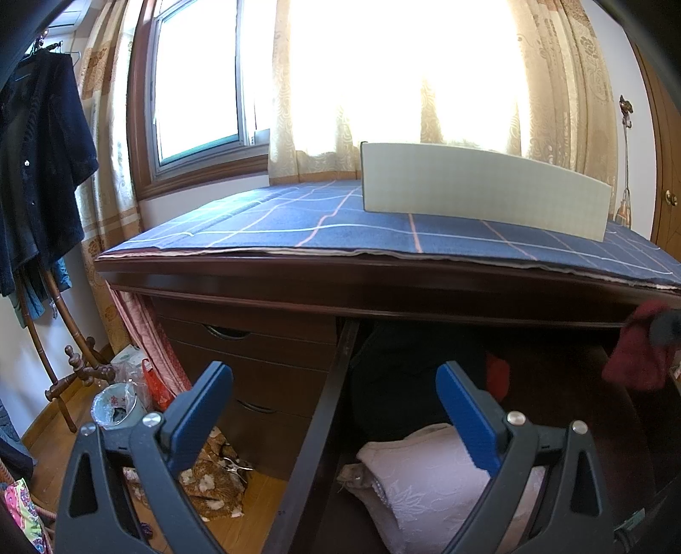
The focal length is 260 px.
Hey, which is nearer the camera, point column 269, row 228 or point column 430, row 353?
Looks like point column 430, row 353.
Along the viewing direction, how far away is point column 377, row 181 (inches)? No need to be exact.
The camera is 11 inches from point column 377, row 181.
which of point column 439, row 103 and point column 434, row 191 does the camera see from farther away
Point column 439, row 103, it's more distant.
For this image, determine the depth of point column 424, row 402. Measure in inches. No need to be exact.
Point column 424, row 402 sits about 7 inches away.
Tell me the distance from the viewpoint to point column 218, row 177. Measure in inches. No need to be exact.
Approximately 32 inches.
